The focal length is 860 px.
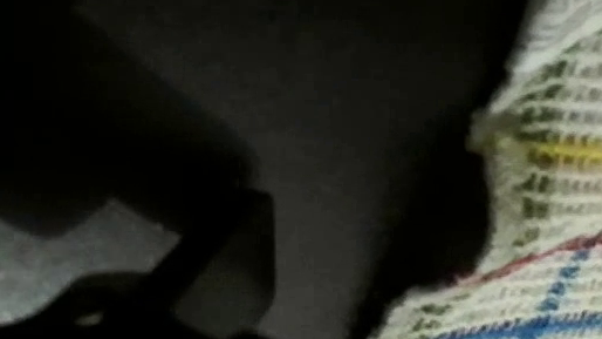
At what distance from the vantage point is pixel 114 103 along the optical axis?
0.409 ft

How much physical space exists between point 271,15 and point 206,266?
3.9cm

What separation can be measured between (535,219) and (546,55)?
0.115 ft

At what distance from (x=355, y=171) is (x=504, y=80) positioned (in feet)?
0.11

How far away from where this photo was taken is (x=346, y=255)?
168mm

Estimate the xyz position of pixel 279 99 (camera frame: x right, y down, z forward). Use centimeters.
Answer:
(-0.3, -1.2, 13.9)

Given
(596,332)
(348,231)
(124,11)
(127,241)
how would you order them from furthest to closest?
(596,332), (348,231), (127,241), (124,11)

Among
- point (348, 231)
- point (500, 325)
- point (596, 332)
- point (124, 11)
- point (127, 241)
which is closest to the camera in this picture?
point (124, 11)

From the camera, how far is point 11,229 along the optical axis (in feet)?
0.42

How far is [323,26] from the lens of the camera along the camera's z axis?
13.6 centimetres

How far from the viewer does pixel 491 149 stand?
167 mm

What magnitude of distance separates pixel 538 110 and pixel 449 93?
0.02 metres

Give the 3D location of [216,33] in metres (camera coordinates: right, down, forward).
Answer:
(-0.013, -0.020, 0.127)

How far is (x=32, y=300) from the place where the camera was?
11.0cm

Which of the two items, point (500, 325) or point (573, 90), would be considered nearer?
point (573, 90)

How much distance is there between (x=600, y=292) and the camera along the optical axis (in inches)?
8.58

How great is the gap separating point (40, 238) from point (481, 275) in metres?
0.10

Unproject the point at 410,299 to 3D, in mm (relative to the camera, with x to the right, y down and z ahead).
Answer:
(23, 27, 182)

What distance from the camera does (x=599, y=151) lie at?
7.17 inches

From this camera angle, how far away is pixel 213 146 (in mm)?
138

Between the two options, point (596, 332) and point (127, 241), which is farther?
point (596, 332)

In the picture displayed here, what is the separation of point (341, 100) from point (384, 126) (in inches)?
0.48

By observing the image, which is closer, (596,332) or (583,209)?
(583,209)
